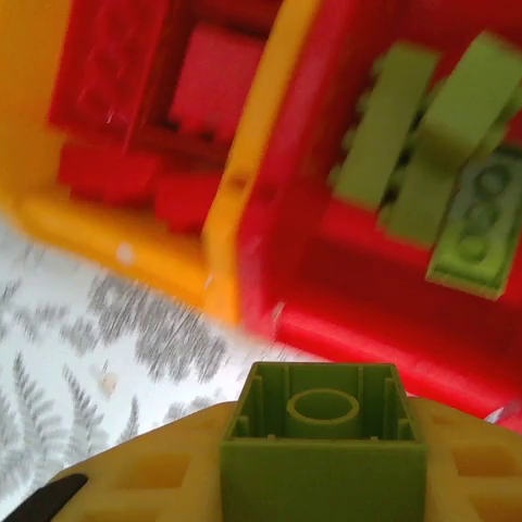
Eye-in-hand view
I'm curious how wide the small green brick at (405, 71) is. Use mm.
18 millimetres.
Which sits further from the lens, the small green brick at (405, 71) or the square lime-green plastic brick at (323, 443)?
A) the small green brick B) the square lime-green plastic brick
A)
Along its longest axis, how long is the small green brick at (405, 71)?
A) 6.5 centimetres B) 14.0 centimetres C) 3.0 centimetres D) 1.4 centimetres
A)
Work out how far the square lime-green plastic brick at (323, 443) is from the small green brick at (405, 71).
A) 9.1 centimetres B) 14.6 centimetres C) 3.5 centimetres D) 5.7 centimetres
B)
